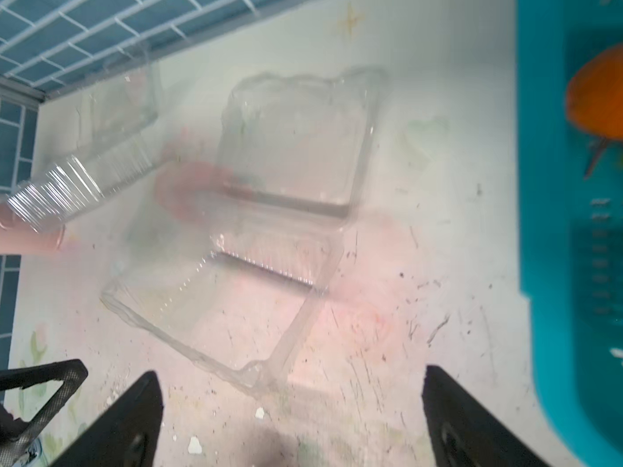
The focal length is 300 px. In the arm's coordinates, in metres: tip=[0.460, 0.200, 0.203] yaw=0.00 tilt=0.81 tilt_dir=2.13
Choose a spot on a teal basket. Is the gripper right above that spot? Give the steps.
Teal basket: pixel (592, 304)
Going straight down, the gripper lands at: (393, 314)
Gap right in the image ≈ 0.128 m
Gap up in the image ≈ 0.014 m
Image right, in the arm's axes = (cos(yaw), sin(yaw)) = (cos(0.00), sin(0.00)) = (1.000, 0.000)
Image up, in the arm's axes = (-sin(yaw), cos(yaw)) = (0.000, 1.000)
Move = gap right * image right + gap up * image up = 0.128 * (1.000, 0.000) + 0.014 * (0.000, 1.000) = (0.128, 0.014) m
Goal = tip + move = (0.460, 0.200) + (0.128, 0.014) = (0.588, 0.214) m
Distance to move = sqrt(0.128^2 + 0.014^2) = 0.129 m
Lined up (within 0.02 m)? 0.129 >= 0.02, so no
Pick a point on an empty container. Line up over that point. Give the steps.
Empty container: pixel (270, 211)
Going straight down, the gripper lands at: (393, 314)
Gap right in the image ≈ -0.122 m
Gap up in the image ≈ 0.094 m
Image right, in the arm's axes = (cos(yaw), sin(yaw)) = (cos(0.00), sin(0.00)) = (1.000, 0.000)
Image up, in the arm's axes = (-sin(yaw), cos(yaw)) = (0.000, 1.000)
Move = gap right * image right + gap up * image up = -0.122 * (1.000, 0.000) + 0.094 * (0.000, 1.000) = (-0.122, 0.094) m
Goal = tip + move = (0.460, 0.200) + (-0.122, 0.094) = (0.338, 0.294) m
Distance to move = sqrt((-0.122)^2 + 0.094^2) = 0.154 m
Already lined up (within 0.02 m)? 0.154 >= 0.02, so no
